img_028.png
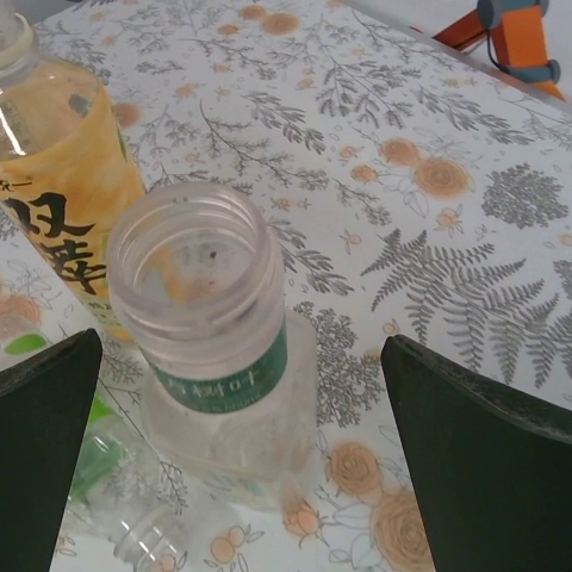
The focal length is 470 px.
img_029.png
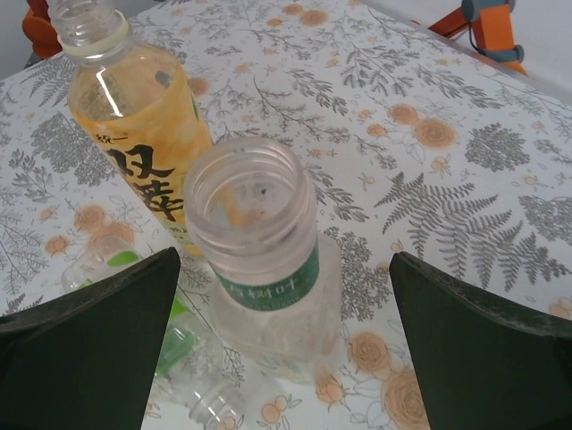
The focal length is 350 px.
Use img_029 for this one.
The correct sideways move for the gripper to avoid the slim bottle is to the right.
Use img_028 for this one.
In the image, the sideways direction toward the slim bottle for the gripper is left.
